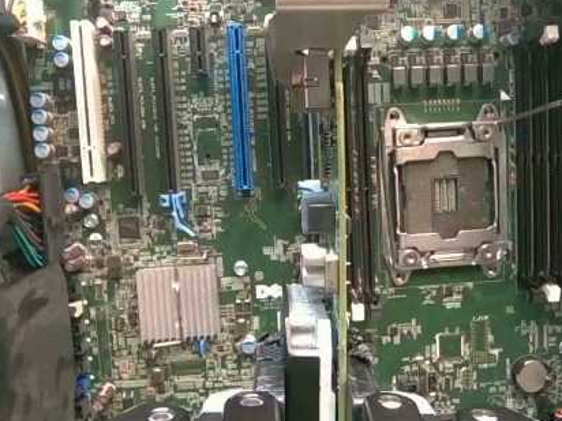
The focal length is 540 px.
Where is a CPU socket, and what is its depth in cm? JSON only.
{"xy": [442, 172], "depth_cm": 31.0}
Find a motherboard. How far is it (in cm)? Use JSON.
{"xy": [191, 162], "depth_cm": 30.3}
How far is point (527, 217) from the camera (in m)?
0.317
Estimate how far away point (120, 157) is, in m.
0.299
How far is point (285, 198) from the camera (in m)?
0.308
